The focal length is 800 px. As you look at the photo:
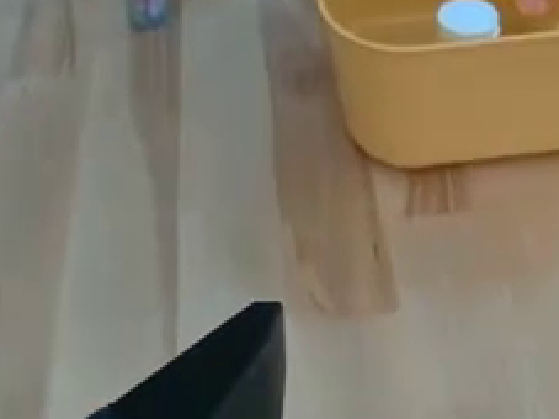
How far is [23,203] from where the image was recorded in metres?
0.370

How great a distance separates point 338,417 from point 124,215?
135mm

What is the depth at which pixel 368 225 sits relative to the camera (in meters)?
0.340

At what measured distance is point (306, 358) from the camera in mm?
299

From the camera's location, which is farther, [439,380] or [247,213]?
[247,213]

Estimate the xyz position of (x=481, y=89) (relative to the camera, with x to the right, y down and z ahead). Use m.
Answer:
(0.081, -0.048, 0.313)

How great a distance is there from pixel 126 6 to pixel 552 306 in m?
0.283

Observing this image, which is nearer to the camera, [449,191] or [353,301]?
[353,301]

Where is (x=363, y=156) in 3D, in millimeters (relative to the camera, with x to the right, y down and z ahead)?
(39, -24, 369)

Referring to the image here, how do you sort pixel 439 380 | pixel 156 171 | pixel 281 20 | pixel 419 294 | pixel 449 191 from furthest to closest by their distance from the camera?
pixel 281 20 → pixel 156 171 → pixel 449 191 → pixel 419 294 → pixel 439 380

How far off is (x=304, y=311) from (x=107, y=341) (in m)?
0.074

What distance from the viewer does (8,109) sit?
0.415 m

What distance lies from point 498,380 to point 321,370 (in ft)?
0.211

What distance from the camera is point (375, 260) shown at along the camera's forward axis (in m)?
0.327

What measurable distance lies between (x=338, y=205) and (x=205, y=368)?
0.879 ft

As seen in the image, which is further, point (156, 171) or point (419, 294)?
point (156, 171)

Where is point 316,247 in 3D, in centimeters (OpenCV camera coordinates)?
(1.6, 1.6, 33.5)

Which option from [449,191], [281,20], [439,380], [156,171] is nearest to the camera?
[439,380]

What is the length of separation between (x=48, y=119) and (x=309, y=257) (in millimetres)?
158

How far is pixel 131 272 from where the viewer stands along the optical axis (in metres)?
0.336

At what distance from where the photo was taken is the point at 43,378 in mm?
305

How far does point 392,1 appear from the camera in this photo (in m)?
0.419

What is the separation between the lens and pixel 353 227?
34.0 centimetres
